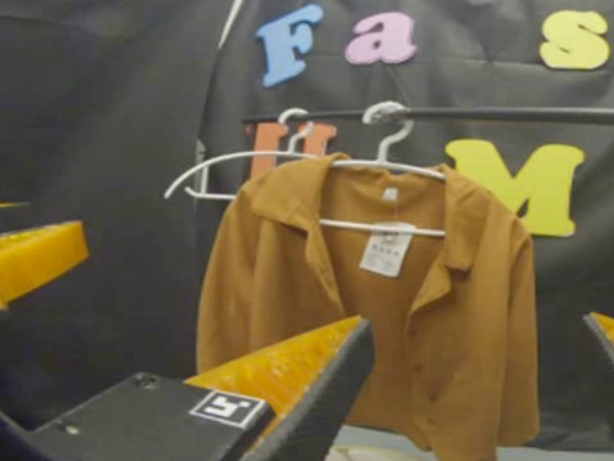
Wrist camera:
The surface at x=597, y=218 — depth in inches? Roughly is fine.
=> 28 inches
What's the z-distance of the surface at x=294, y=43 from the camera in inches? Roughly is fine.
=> 44 inches
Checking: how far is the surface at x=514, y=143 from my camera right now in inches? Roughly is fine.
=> 32 inches
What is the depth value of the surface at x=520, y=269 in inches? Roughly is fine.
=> 18 inches
